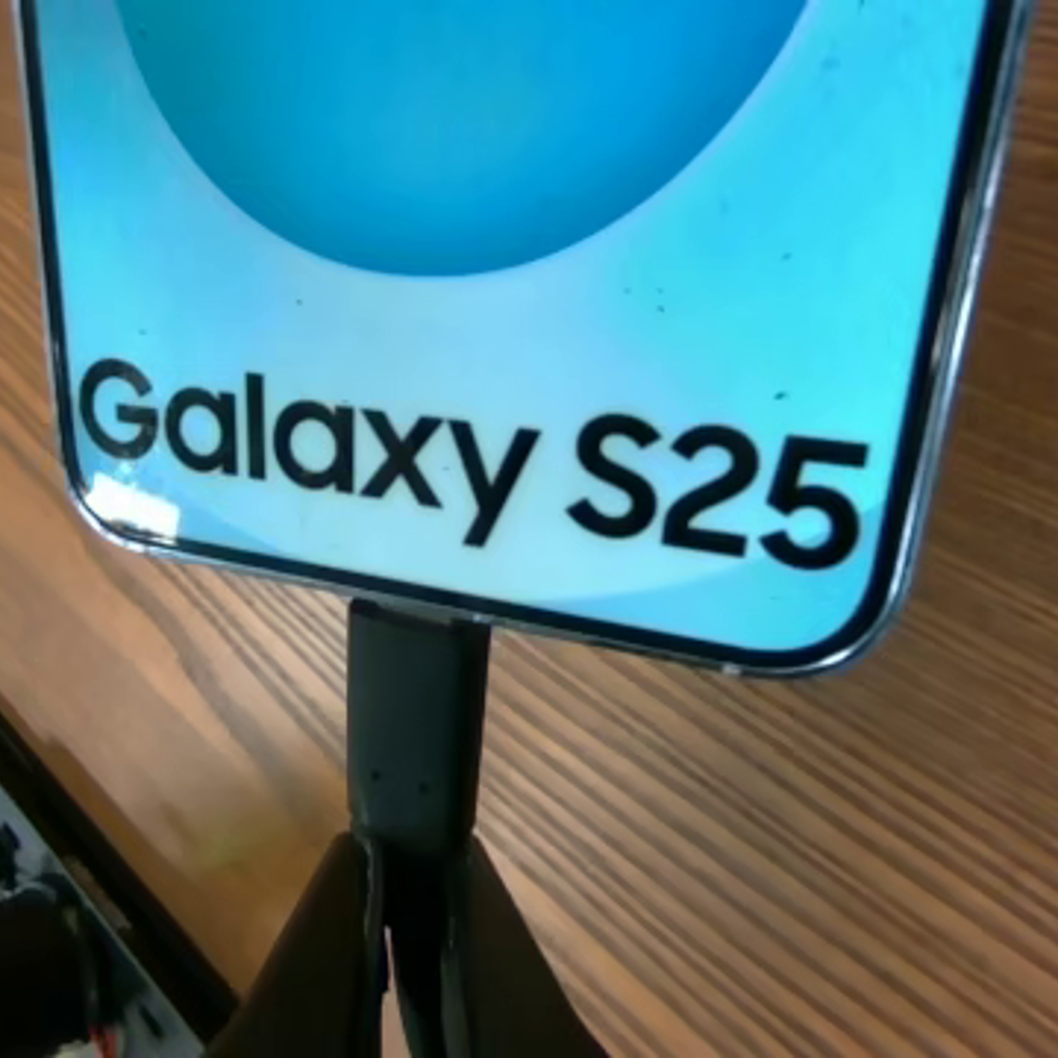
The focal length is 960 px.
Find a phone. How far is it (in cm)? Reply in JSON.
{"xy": [512, 263], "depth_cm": 6.4}
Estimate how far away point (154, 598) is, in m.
0.39
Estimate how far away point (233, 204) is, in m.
0.07
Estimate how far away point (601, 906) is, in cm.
26.5
